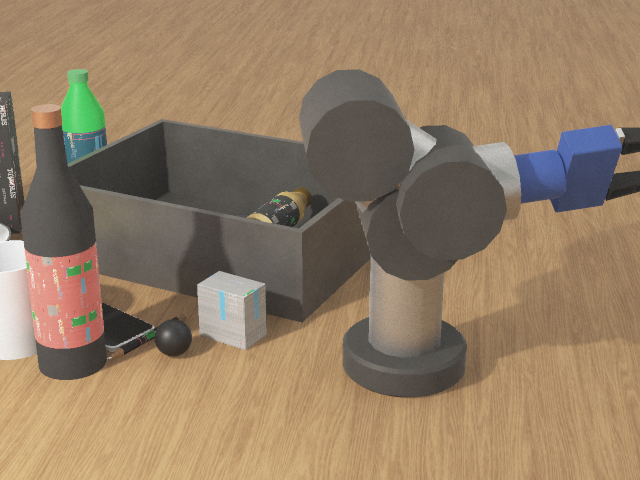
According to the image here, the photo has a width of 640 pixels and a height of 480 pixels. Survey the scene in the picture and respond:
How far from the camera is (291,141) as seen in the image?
5.117ft

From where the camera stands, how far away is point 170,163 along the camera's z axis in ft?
5.481

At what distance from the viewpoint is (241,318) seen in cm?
122.2

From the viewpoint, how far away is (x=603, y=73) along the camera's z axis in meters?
2.376

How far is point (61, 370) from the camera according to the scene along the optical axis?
117.1 centimetres

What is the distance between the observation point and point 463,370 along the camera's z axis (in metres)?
1.176

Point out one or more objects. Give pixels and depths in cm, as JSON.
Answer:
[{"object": "ball", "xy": [173, 337], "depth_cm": 119.9}, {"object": "bottle", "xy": [61, 259], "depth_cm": 111.7}]

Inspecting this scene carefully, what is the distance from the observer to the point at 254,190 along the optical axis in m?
1.618

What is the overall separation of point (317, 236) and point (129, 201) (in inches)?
9.89

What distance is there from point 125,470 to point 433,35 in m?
1.907

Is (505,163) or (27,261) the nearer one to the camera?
(505,163)

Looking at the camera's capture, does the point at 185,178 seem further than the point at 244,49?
No

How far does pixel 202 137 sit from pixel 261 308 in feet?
1.508

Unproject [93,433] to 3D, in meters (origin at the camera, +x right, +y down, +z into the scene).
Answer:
(-0.231, 0.197, 1.082)

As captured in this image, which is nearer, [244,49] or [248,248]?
[248,248]

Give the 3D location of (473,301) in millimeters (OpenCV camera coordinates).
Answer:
(196, 78, 1353)

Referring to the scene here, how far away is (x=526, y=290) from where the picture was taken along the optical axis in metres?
1.382

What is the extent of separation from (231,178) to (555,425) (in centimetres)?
71.3
